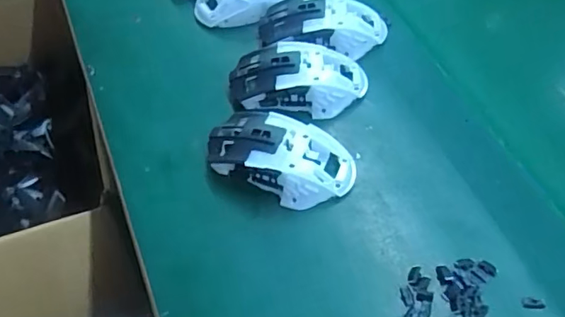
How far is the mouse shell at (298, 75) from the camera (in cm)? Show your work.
Opposite edges: (230, 73), (368, 89)
Physical size ≈ 11.9 cm
Size in the image = √((368 - 230)² + (89 - 73)²) = 139 px
Focal length ≈ 510 px
Distance from the camera = focal length · physical size / size in the image = 510 · 11.9 / 139 = 43.7 cm
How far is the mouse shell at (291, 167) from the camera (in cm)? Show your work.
Opposite edges: (216, 126), (347, 193)
Physical size ≈ 11.5 cm
Size in the image = √((347 - 216)² + (193 - 126)²) = 147 px
Distance from the camera = focal length · physical size / size in the image = 510 · 11.5 / 147 = 39.9 cm
